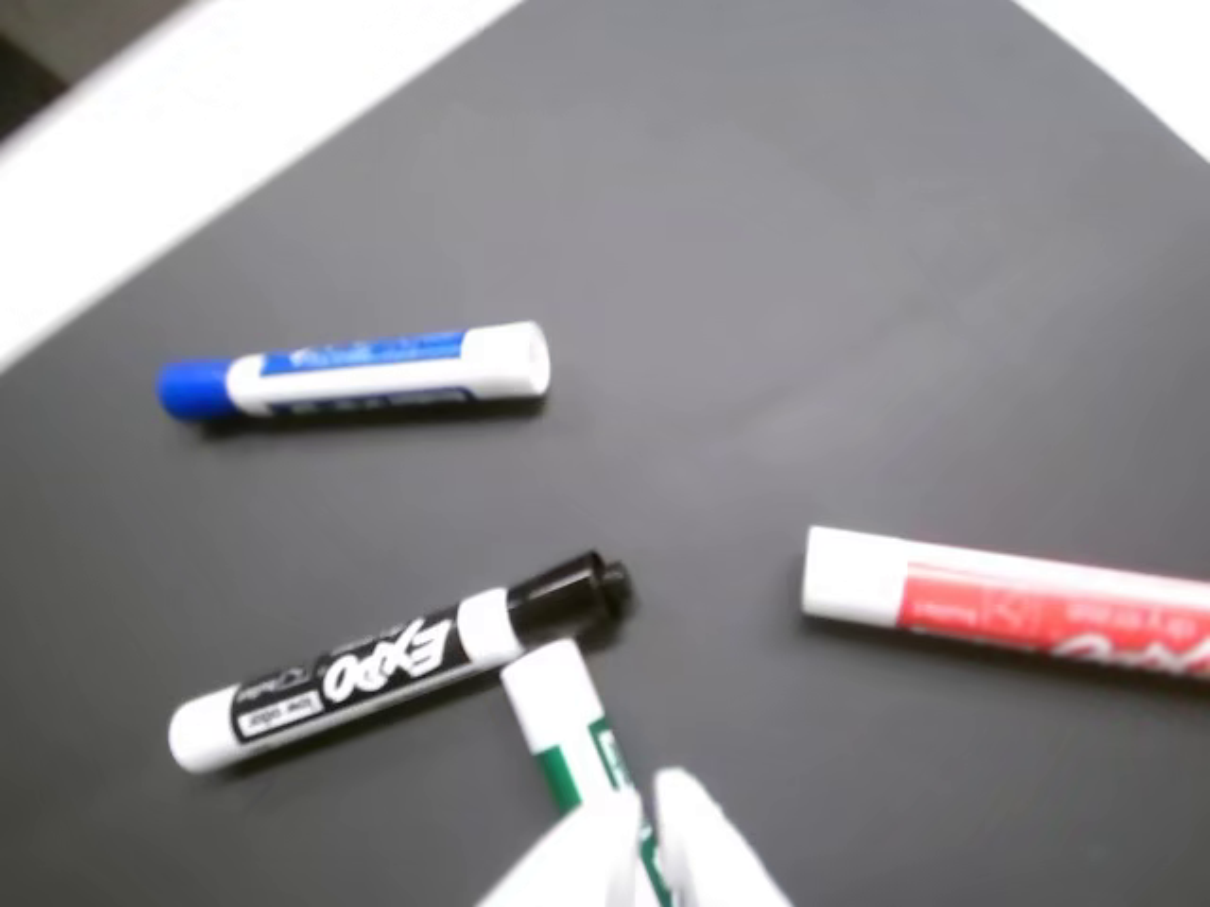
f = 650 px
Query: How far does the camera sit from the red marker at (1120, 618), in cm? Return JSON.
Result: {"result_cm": 11.7}
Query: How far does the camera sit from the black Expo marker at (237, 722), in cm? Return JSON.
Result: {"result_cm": 15.7}
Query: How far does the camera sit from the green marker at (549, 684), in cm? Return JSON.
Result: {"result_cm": 14.1}
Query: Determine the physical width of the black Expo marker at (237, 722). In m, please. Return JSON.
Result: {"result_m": 0.017}
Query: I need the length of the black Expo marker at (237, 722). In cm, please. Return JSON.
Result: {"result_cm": 12.1}
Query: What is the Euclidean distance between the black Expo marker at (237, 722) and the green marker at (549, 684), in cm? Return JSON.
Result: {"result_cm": 7.8}
